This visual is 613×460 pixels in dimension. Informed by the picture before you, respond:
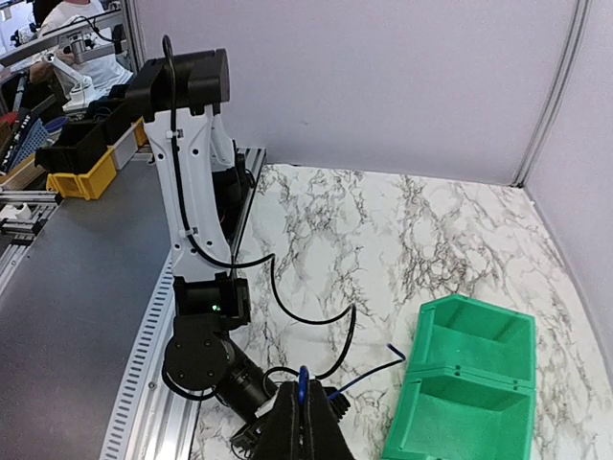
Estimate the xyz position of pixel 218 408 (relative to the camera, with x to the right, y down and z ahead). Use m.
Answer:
(-0.106, 0.242, 0.388)

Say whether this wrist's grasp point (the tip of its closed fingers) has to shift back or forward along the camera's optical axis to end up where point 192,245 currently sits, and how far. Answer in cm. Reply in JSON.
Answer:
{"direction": "forward", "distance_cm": 22.5}

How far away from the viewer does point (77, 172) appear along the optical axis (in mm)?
631

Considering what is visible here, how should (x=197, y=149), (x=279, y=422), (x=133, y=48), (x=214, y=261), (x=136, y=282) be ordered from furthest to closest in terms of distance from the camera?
(x=133, y=48) → (x=136, y=282) → (x=214, y=261) → (x=197, y=149) → (x=279, y=422)

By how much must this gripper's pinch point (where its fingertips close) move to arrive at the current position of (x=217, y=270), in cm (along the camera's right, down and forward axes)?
(-8.5, -0.7, 24.1)

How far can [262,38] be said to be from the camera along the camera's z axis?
2.094ft

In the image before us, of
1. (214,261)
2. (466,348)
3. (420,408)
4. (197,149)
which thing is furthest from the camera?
(466,348)

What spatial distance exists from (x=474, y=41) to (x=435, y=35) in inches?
3.74

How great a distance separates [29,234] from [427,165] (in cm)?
102.0

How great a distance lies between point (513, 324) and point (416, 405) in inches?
7.55

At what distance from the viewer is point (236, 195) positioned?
25.40 inches

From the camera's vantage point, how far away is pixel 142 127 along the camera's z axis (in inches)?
33.11

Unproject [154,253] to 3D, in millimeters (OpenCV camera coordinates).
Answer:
(-272, 49, 584)

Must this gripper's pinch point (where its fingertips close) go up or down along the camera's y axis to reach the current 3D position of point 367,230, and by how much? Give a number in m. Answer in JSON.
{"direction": "up", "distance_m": 0.046}

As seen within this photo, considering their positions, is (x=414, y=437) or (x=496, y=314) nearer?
(x=414, y=437)

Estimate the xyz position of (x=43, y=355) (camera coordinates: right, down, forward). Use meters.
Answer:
(-0.430, 0.215, 0.413)

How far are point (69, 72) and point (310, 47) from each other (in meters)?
1.040

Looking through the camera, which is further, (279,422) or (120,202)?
(120,202)

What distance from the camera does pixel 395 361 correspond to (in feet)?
1.453

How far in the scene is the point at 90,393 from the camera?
15.10 inches

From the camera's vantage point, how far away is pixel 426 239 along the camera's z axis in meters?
0.620

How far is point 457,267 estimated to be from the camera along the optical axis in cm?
56.7

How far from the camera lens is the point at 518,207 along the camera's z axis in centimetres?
70.0

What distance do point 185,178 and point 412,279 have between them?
42.0 cm

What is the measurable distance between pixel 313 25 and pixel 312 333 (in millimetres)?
599

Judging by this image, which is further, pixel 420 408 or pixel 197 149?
pixel 420 408

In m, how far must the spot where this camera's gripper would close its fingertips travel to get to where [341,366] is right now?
0.379
